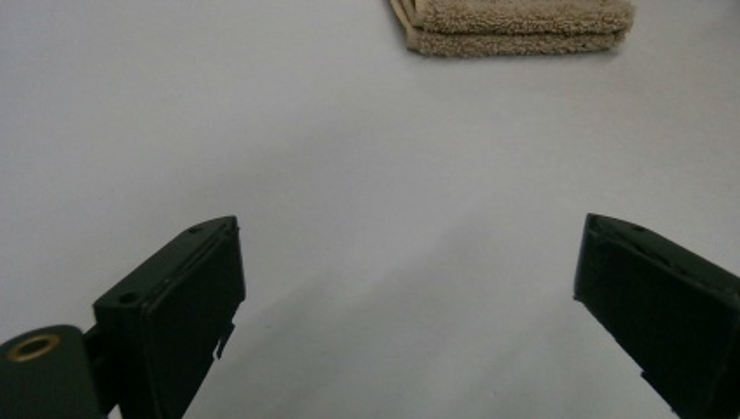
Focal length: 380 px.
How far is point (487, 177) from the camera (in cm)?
16.0
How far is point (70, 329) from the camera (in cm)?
6.1
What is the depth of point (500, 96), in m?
0.188
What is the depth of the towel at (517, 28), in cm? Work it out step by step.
Real size ≈ 12.2 cm
Edge pixels: (405, 28), (629, 28)
Size in pixels = 629 − 405 = 224 px
Depth = focal length × real size / size in pixels = 380 × 12.2 / 224 = 20.7 cm
